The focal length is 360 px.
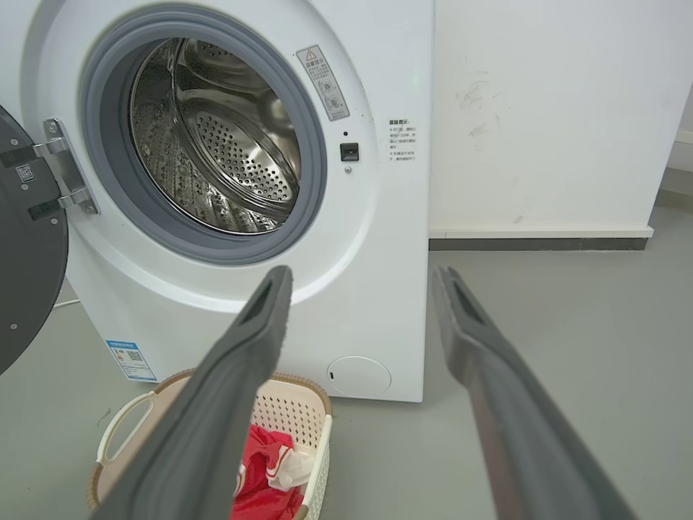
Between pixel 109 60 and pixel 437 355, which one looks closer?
pixel 109 60

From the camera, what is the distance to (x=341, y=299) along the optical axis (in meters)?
0.54

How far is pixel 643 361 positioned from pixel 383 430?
0.56 m

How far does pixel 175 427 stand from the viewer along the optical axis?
0.06 m

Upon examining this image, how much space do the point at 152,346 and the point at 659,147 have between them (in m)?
1.28

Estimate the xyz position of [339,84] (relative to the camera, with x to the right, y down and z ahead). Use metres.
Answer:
(-0.009, -0.199, 0.400)

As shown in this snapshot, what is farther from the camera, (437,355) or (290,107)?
(437,355)

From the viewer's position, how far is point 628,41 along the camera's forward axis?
779 millimetres

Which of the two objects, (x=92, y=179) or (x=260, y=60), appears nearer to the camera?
(x=260, y=60)

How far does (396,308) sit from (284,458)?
0.28 metres

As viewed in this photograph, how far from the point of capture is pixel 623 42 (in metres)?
0.78

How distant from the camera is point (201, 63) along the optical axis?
764 millimetres

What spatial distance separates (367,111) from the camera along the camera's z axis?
0.41 m

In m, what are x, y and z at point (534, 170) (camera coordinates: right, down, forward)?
(0.517, -0.249, 0.968)

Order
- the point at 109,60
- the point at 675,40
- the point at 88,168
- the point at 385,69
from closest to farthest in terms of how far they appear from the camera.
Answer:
the point at 385,69
the point at 109,60
the point at 88,168
the point at 675,40

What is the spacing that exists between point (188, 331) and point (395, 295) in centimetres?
37.9

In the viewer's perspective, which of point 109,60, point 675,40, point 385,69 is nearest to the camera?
point 385,69

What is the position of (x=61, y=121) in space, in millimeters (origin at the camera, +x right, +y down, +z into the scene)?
(-394, -191, 487)

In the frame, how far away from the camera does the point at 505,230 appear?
1070 mm

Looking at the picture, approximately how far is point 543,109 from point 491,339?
1.01 m

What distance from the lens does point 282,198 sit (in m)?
0.90

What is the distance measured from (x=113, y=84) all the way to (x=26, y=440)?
707mm

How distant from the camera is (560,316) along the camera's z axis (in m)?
0.84
